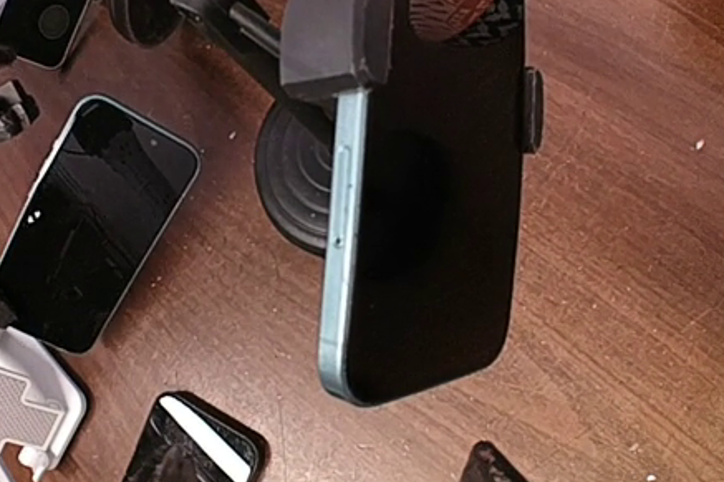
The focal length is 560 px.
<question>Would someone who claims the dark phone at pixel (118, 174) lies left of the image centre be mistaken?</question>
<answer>No</answer>
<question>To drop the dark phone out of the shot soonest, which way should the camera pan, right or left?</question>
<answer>Right</answer>
